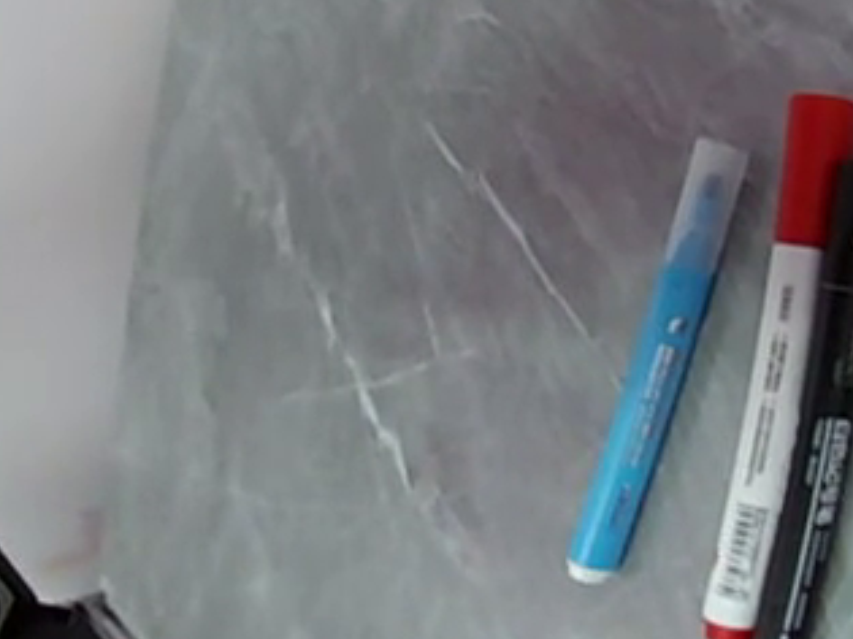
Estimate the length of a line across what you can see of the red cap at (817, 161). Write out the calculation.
Actual size ~ 3.7 cm
Endpoints: (807, 244), (826, 96)
Size in the image = sqrt((826 - 807)**2 + (244 - 96)**2) = 149 px
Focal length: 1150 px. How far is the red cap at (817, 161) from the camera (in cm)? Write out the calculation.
Depth = focal length * actual size / size in the image = 1150 * 3.7 / 149 = 28.6 cm
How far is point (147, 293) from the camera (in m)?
0.623
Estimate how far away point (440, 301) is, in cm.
41.0
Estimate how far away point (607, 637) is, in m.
0.319
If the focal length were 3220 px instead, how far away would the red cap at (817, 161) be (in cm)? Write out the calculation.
Depth = focal length * actual size / size in the image = 3220 * 3.7 / 149 = 80.0 cm
